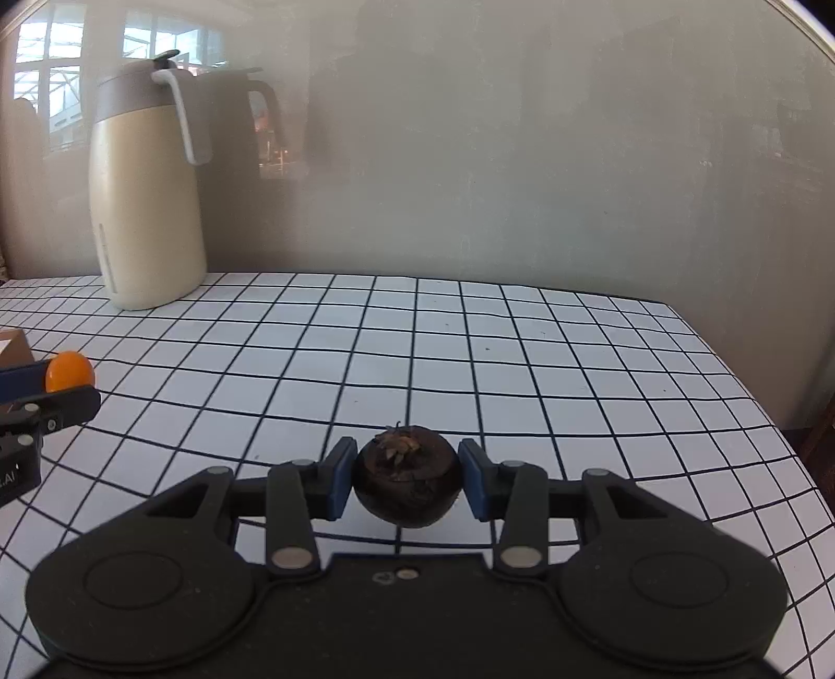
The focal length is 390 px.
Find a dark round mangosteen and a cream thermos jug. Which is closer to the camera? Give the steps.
Dark round mangosteen: pixel (407, 472), depth ≈ 11.9 cm
Cream thermos jug: pixel (149, 142), depth ≈ 28.0 cm
Depths: 11.9 < 28.0
Closer: dark round mangosteen
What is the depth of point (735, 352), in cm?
49.7
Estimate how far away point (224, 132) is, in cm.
38.3
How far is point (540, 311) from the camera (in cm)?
39.3
